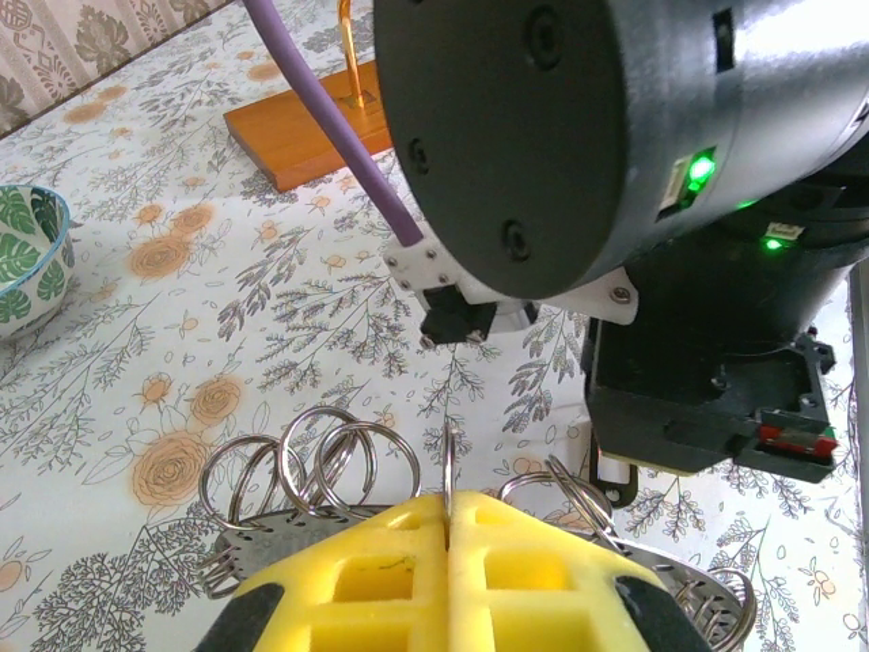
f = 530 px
Would a 350 mm advance of the TCP along its approach vector fall short of the leaf-patterned bowl at <37, 243>? Yes or no?
No
how much do we shift the wrist sideways to center the fingers on the leaf-patterned bowl at <37, 243>
A rough figure will do.
Left by 277 mm
